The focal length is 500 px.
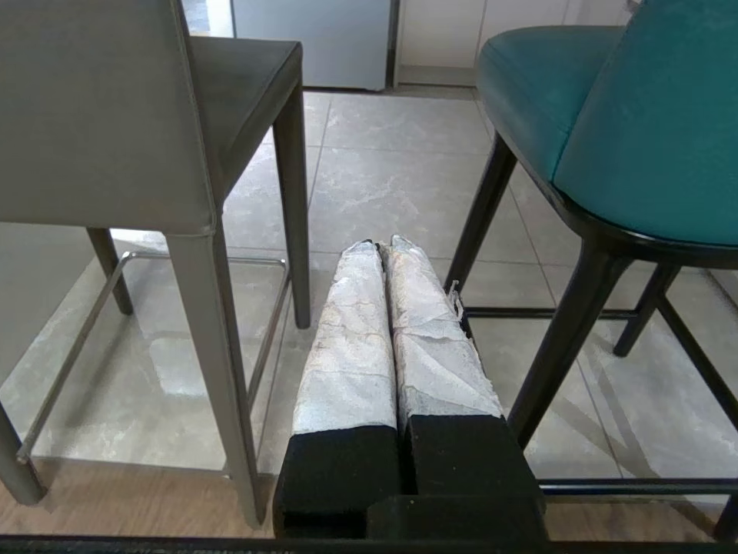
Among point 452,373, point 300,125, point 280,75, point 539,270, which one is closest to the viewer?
point 452,373

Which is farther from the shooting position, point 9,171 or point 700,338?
point 700,338

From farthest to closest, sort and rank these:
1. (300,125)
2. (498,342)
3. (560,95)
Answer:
(498,342) > (300,125) > (560,95)

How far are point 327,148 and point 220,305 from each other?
1.385m

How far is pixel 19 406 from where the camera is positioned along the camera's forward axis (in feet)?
2.842

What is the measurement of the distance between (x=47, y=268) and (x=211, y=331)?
762 mm

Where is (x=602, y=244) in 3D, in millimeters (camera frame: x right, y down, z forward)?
(207, -29, 454)

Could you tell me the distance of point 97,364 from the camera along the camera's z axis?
0.956 m

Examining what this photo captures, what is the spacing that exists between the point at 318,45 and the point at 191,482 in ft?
5.814

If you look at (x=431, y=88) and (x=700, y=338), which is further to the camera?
(x=431, y=88)

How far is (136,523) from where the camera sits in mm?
734

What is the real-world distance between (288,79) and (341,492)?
2.133ft

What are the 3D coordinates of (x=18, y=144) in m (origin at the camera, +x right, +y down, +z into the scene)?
(-0.258, -0.098, 0.350)

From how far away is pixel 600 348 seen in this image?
42.57 inches

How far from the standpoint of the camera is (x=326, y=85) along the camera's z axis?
6.937 ft

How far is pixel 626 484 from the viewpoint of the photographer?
2.287ft

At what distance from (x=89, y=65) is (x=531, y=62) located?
16.92 inches

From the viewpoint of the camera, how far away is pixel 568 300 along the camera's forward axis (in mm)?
525

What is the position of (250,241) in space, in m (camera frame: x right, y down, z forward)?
(-0.311, -0.093, 1.310)

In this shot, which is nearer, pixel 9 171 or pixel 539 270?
pixel 9 171

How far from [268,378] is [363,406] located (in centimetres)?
91.9

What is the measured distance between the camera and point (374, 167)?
5.446ft

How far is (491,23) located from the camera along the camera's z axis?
2.058 m
